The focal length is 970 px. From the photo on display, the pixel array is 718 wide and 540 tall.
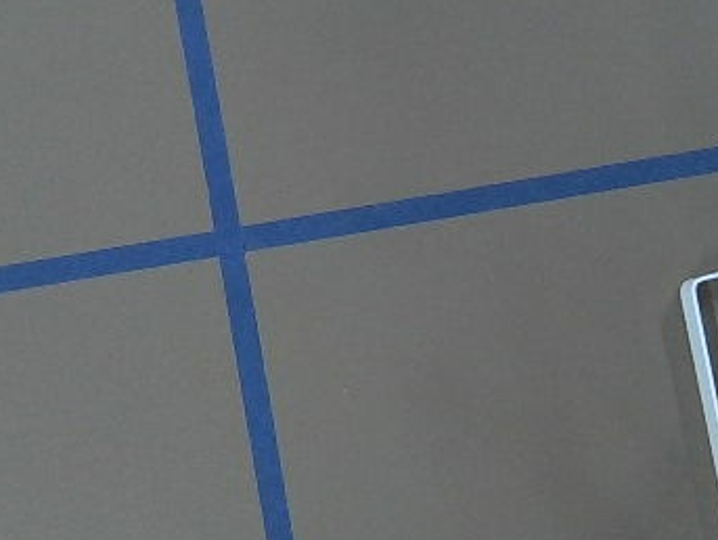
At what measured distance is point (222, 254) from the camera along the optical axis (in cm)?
38.1

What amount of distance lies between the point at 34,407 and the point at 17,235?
0.216ft

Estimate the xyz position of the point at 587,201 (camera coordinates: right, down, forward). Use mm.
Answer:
(90, -27, 378)

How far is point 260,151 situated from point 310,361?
8.4 cm

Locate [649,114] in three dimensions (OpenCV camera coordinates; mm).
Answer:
(115, -62, 380)

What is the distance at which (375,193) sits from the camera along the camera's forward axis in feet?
1.25

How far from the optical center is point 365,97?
38.3 centimetres

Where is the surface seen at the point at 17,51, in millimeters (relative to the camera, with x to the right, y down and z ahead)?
(-131, -84, 387)

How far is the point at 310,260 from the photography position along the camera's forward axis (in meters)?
0.38

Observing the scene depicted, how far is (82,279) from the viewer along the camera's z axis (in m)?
0.38

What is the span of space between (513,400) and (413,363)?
0.04 m

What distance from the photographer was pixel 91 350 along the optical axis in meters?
0.38

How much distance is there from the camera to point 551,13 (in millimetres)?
384

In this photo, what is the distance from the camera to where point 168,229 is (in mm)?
381

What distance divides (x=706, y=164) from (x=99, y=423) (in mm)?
257

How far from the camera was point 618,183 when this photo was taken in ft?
1.24

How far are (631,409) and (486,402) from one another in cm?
5.7

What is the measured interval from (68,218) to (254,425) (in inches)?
4.20
